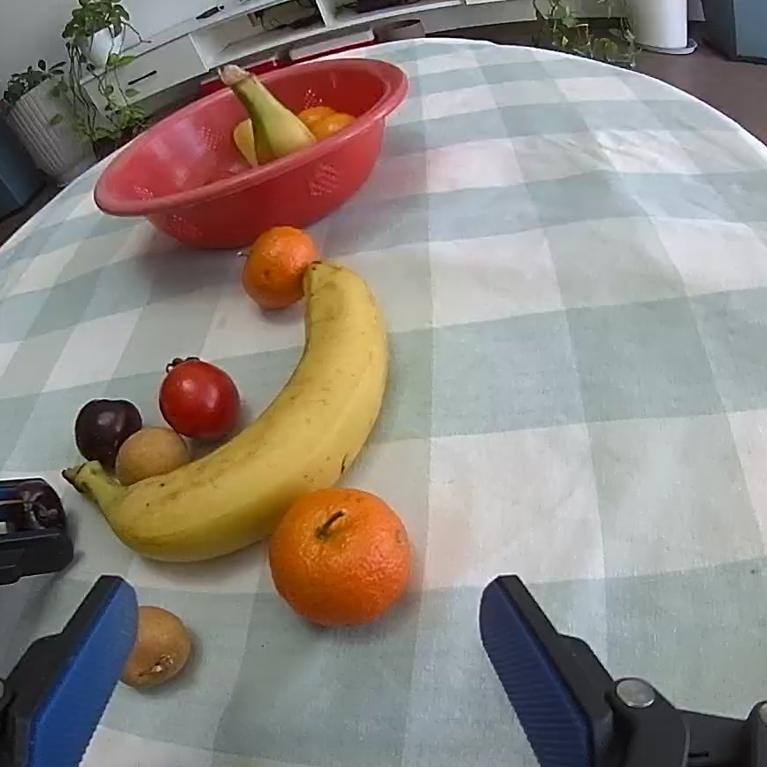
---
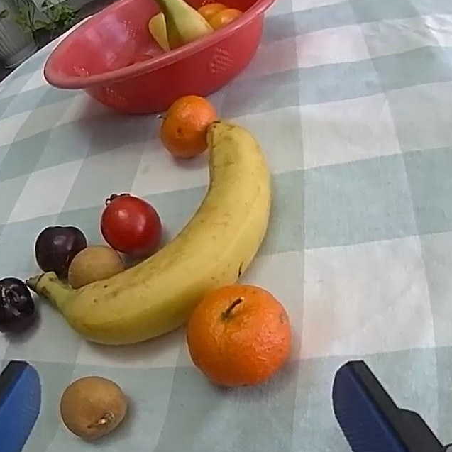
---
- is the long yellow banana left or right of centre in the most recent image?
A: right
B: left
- B
